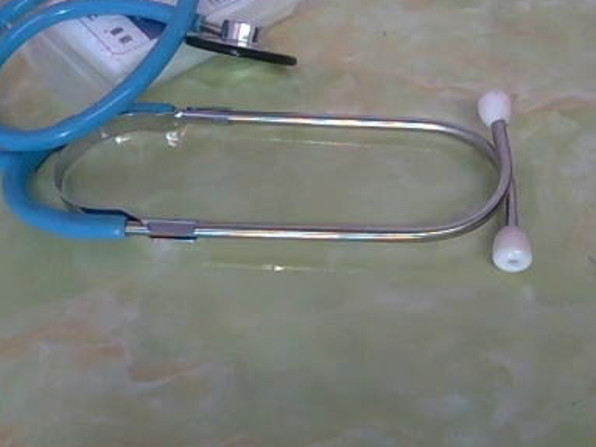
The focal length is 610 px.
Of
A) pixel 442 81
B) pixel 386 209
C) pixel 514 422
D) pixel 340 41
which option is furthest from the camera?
pixel 340 41

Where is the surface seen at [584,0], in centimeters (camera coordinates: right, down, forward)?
(13.2, -10.3, 27.6)

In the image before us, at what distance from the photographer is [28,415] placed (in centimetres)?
17.4

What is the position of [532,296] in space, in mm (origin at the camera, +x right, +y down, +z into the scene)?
(70, 22, 187)

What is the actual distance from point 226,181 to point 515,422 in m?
0.122

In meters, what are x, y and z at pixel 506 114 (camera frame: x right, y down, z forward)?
(0.073, -0.038, 0.213)

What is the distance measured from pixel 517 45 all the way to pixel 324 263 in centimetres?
13.8

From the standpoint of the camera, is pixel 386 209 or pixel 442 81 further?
pixel 442 81

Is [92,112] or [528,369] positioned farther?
[92,112]

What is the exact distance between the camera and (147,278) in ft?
0.655

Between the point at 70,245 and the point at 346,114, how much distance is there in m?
0.114

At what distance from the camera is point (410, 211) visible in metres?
0.210

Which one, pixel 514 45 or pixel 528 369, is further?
pixel 514 45

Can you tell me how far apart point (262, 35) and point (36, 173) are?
104 mm

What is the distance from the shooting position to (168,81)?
0.258 metres

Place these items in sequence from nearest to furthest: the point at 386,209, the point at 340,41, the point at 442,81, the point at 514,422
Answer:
the point at 514,422 < the point at 386,209 < the point at 442,81 < the point at 340,41

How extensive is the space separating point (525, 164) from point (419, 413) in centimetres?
10.1

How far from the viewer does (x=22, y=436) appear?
6.73 inches

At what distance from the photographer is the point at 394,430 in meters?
0.166

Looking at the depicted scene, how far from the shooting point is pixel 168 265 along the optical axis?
0.663 ft

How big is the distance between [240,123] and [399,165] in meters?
0.065

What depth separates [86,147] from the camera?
0.778 ft

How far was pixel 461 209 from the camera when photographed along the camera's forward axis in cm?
20.9
